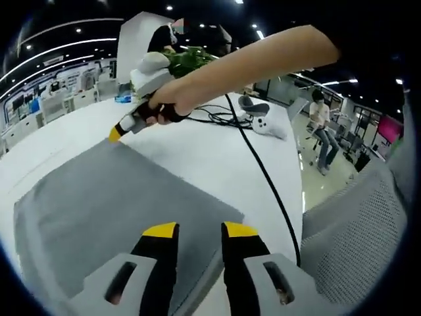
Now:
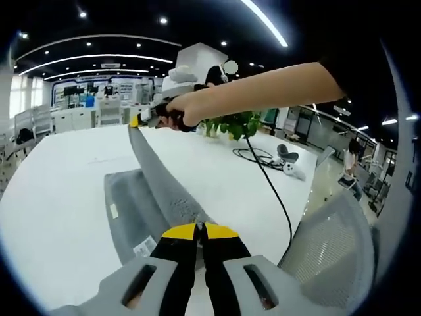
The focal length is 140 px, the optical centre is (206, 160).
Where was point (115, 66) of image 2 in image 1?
[59, 60]
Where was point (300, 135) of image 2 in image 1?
[259, 92]
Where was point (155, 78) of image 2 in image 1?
[102, 60]
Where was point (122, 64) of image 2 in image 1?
[65, 56]
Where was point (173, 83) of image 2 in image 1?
moved
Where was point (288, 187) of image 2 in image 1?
[267, 154]
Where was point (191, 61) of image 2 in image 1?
[134, 32]
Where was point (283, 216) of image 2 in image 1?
[274, 221]
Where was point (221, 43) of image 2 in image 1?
[166, 8]
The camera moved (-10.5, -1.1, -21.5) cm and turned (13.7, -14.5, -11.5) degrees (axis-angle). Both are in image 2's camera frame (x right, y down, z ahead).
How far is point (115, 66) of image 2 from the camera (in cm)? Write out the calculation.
In image 1: (59, 60)
Lens distortion: too large to triangulate
Depth by eye ~ 407.4 cm
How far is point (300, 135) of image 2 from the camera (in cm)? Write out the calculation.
In image 1: (259, 92)
Lens distortion: too large to triangulate
Depth by eye ~ 532.6 cm
